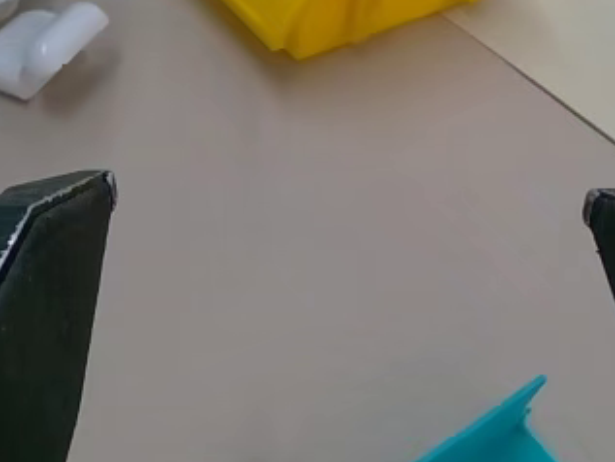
**Question:** what is distance of pixel (330, 99) to the camera
**Answer:** ~35.8 cm.

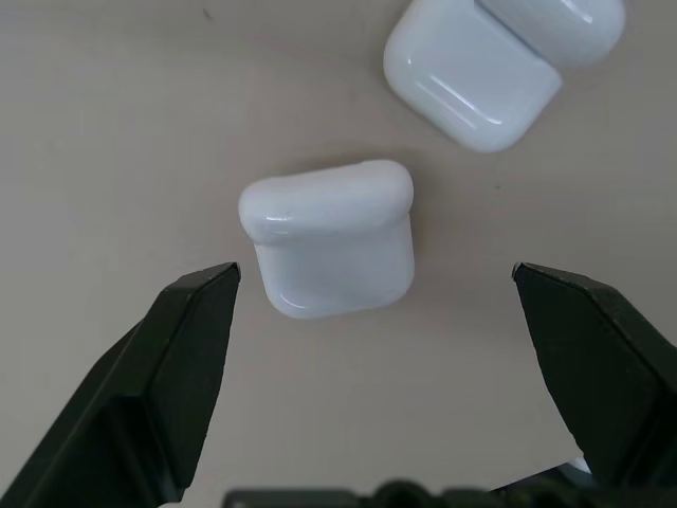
**Question:** what is distance of pixel (530, 297) to the camera
**Answer:** ~9.6 cm.

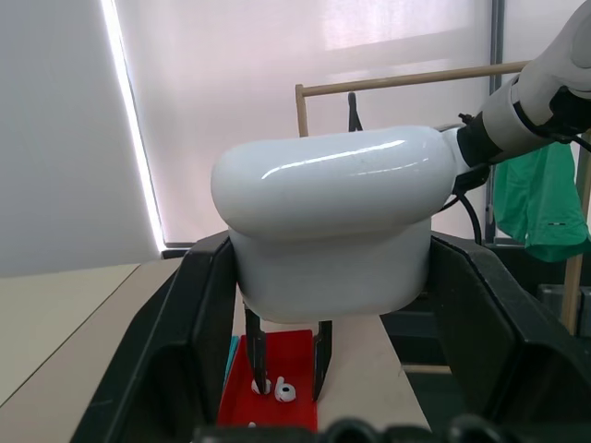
**Question:** what is distance of pixel (53, 337) to the camera
**Answer:** ~46.2 cm.

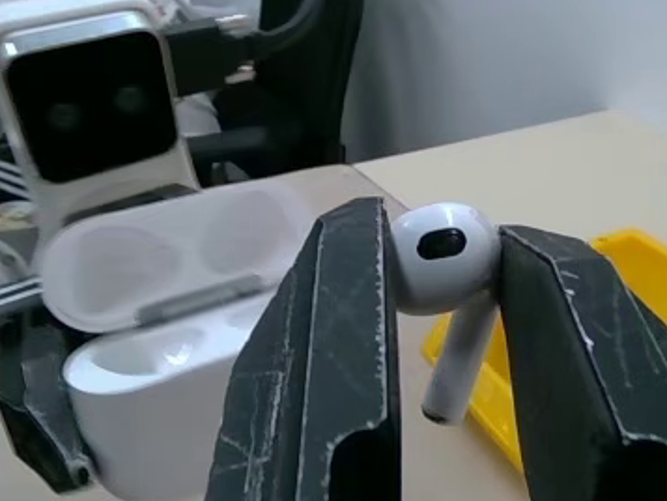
**Question:** what is distance of pixel (170, 223) to the camera
**Answer:** ~17.7 cm.

